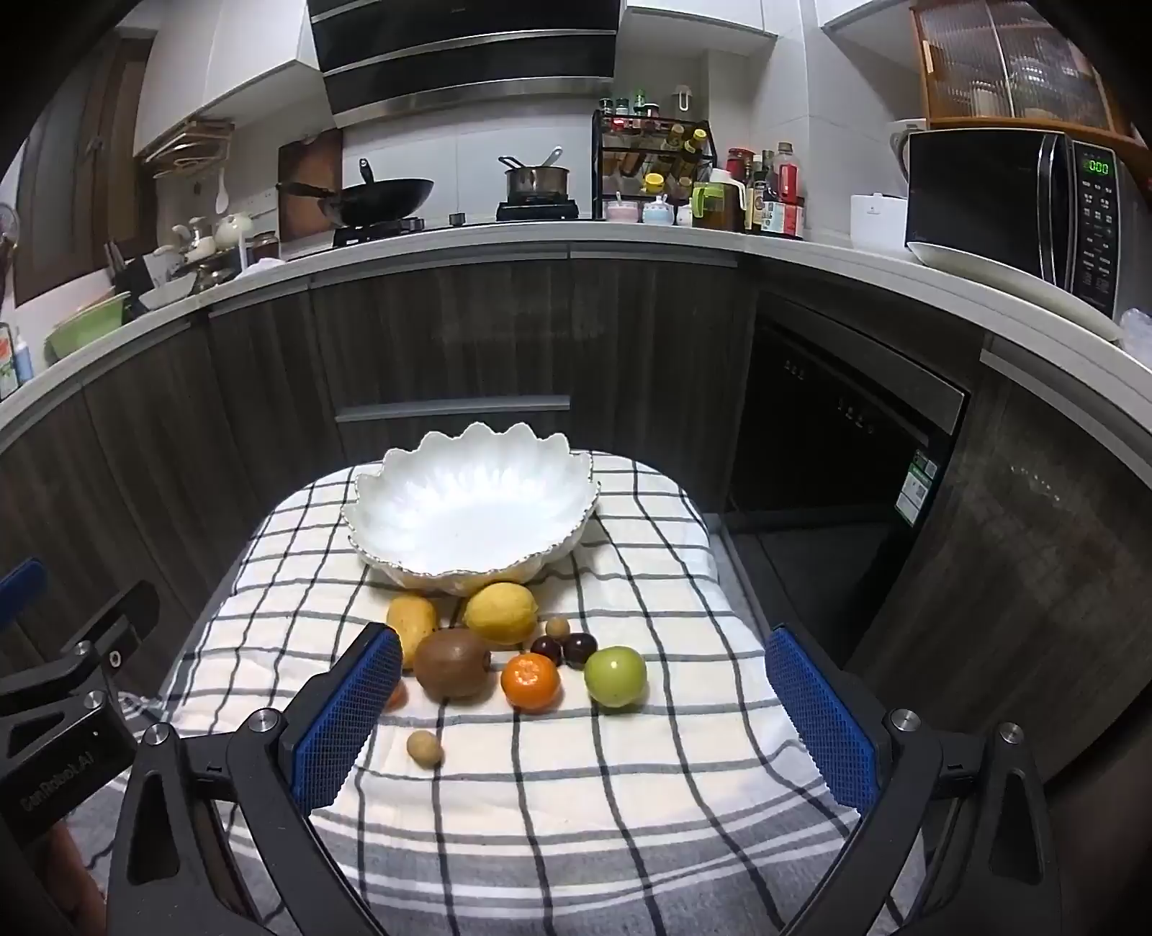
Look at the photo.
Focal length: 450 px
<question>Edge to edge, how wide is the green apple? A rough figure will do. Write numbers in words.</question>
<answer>five centimetres</answer>
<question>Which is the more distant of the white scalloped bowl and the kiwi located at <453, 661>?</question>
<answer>the white scalloped bowl</answer>
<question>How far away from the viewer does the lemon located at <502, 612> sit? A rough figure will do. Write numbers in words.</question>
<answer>thirty-five centimetres</answer>
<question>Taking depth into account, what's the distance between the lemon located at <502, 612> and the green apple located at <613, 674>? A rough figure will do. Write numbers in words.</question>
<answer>eleven centimetres</answer>
